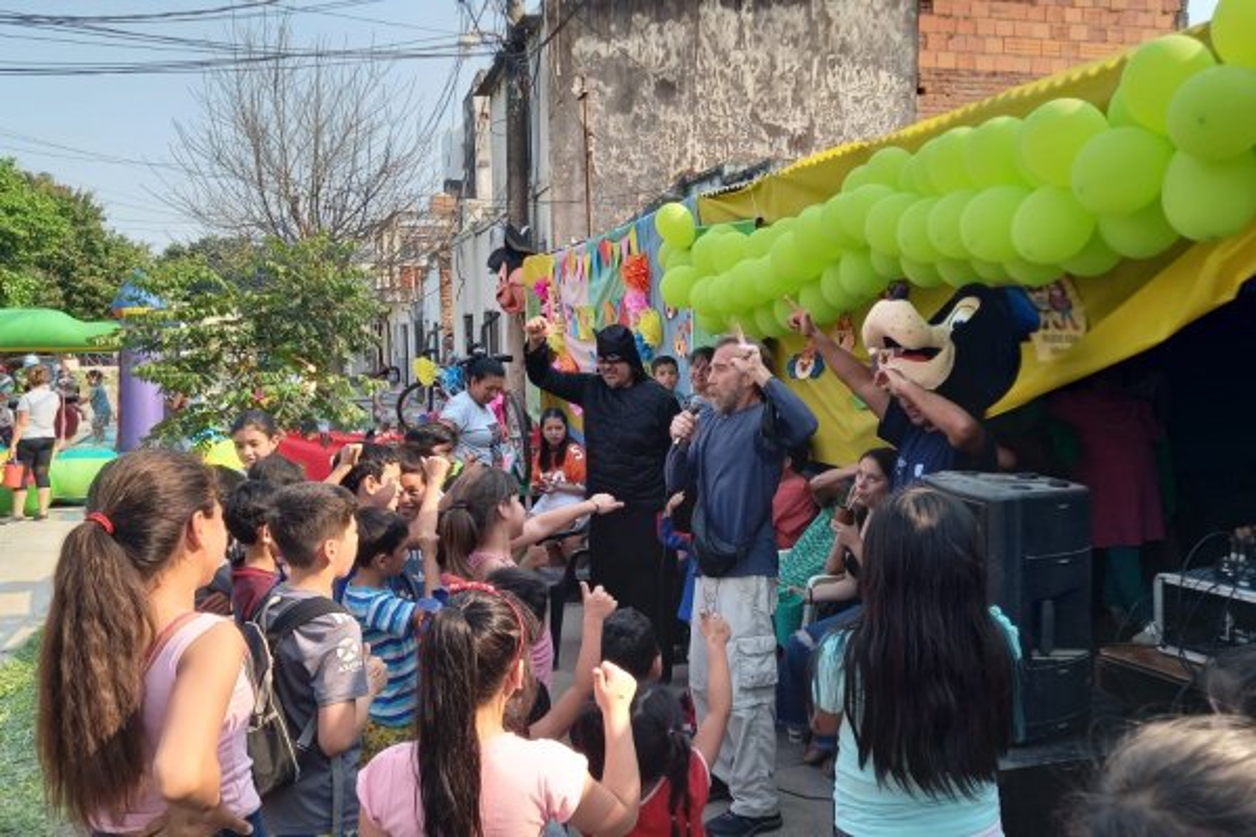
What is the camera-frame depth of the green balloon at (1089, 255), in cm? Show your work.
Opposite edges: (1066, 273), (1103, 237)
Physical span parallel to the image plane: about 17.7 cm
Apparent span = sqrt((1103 - 1066)^2 + (273 - 237)^2) = 52 px
Focal length: about 1060 px
Distance = focal length * physical span / apparent span = 1060 * 17.7 / 52 = 360.8 cm
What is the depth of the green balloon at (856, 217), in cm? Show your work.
Opposite edges: (861, 185), (861, 246)
Physical span parallel to the image plane: about 26.4 cm
Apparent span = 246 - 185 = 61 px
Distance = focal length * physical span / apparent span = 1060 * 26.4 / 61 = 458.8 cm
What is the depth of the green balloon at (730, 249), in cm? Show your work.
Opposite edges: (714, 263), (747, 236)
Physical span parallel to the image plane: about 23.9 cm
Apparent span = sqrt((747 - 714)^2 + (263 - 236)^2) = 43 px
Distance = focal length * physical span / apparent span = 1060 * 23.9 / 43 = 589.2 cm
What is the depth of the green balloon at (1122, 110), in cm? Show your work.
Opposite edges: (1116, 86), (1135, 126)
Physical span parallel to the image plane: about 13.9 cm
Apparent span = sqrt((1135 - 1116)^2 + (126 - 86)^2) = 44 px
Distance = focal length * physical span / apparent span = 1060 * 13.9 / 44 = 334.9 cm
